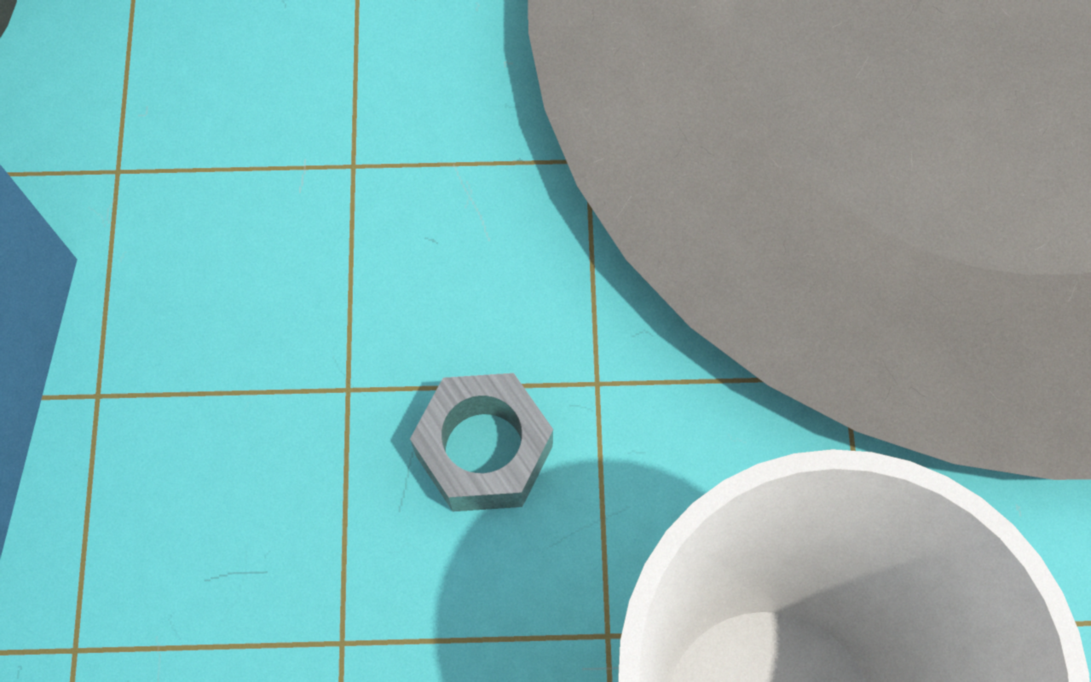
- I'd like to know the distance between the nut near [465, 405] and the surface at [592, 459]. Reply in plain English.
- Roughly 1.2 in in a straight line.
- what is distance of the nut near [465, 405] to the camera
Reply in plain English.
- 11.3 in or so.
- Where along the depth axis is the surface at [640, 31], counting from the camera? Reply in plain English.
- I'd say 12.4 in.
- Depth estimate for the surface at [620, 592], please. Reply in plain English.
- Looks like 11.1 in.
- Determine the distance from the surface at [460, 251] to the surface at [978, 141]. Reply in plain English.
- approx 4.8 in
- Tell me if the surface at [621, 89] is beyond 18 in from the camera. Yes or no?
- no
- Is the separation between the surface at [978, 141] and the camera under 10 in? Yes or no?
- no
